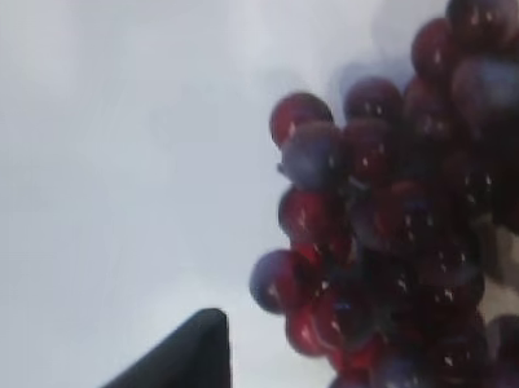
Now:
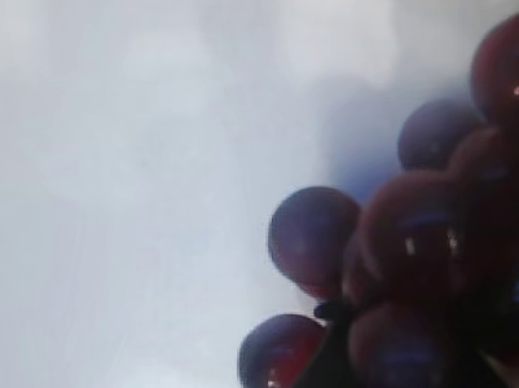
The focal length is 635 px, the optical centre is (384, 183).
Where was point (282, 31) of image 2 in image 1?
[334, 1]
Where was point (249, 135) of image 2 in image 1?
[306, 67]
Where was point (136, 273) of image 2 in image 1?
[221, 156]
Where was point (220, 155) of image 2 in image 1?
[286, 79]
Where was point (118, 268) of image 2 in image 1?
[210, 151]
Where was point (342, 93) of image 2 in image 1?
[369, 43]
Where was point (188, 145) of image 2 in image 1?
[265, 71]
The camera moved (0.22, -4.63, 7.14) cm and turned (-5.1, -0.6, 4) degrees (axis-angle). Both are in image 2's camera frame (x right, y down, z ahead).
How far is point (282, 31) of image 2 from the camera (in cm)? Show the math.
In image 1: (334, 1)
Lens distortion: small
Without the rotation = (334, 1) rotated by (5.1, 0.6, -4) degrees = (324, -58)
Parallax in y = -58 − 31 = -89 px
Pixels from centre = -58 − 183 = -241 px
Depth = (focal length × move down − pixels from centre × move ahead) / parallax = (635 × (-4.63) − (-241) × 7.14) / (-89) = (-2940.05 − (-1720.74)) / (-89) = -1219.31 / (-89) = 13.7 cm
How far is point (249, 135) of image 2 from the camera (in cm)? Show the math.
In image 1: (306, 67)
Lens distortion: small
Without the rotation = (306, 67) rotated by (5.1, 0.6, -4) degrees = (301, 13)
Parallax in y = 13 − 135 = -122 px
Pixels from centre = 13 − 183 = -170 px
Depth = (focal length × move down − pixels from centre × move ahead) / parallax = (635 × (-4.63) − (-170) × 7.14) / (-122) = (-2940.05 − (-1213.8)) / (-122) = -1726.25 / (-122) = 14.1 cm
